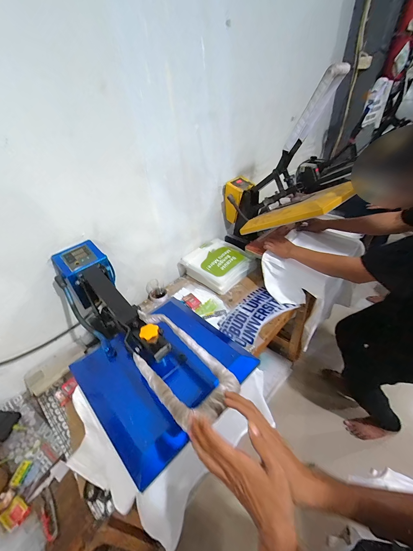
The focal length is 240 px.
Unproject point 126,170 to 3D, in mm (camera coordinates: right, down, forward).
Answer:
(-275, -359, 826)

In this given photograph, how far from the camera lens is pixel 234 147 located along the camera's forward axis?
4.008ft

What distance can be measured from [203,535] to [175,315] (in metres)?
1.00

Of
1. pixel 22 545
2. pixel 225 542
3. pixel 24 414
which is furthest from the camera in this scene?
pixel 225 542

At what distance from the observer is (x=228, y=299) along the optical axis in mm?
1085

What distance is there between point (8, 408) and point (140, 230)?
764 mm

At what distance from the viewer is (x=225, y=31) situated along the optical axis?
991 mm

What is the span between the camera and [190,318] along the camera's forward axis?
0.75 metres

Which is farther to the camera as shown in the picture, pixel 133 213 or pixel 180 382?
pixel 133 213

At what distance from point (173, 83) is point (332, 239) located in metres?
0.94

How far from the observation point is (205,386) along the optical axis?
0.62m

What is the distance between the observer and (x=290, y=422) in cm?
143.7

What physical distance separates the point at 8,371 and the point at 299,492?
91.7cm

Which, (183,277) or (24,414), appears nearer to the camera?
(24,414)

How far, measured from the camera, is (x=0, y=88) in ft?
1.81

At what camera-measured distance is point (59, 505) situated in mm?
603

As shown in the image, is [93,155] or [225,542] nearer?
[93,155]

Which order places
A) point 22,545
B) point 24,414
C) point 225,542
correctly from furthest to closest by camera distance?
point 225,542
point 24,414
point 22,545

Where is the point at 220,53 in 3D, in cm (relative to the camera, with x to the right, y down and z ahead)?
(6.3, -103.9, 114.2)

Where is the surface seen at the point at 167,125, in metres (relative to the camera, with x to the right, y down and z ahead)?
(-0.139, -0.532, 0.860)

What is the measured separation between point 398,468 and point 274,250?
4.257 feet

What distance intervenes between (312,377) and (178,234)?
1.21 metres

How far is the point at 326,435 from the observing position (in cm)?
137.3
